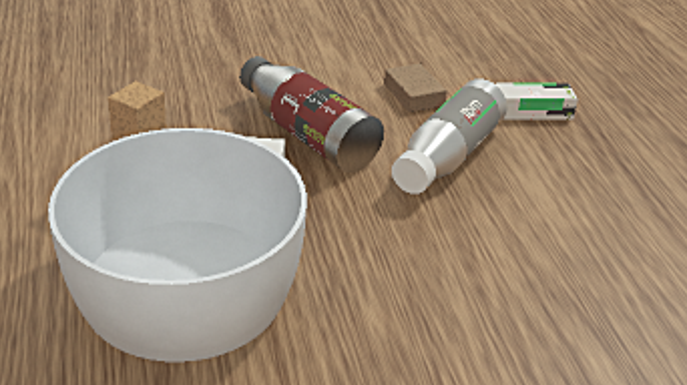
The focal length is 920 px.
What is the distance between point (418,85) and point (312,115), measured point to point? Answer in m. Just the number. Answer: 0.132
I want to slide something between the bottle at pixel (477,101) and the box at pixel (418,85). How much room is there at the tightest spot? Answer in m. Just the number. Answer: 0.018
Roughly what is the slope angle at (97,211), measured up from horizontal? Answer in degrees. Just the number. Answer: 80
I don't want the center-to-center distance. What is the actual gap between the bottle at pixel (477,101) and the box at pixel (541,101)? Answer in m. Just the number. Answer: 0.015
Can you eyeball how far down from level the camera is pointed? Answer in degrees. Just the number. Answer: 37
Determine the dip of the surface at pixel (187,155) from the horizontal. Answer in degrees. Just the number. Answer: 86
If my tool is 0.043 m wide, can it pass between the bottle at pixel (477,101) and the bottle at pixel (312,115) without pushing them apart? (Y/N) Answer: N
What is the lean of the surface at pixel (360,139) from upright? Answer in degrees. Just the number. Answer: 0
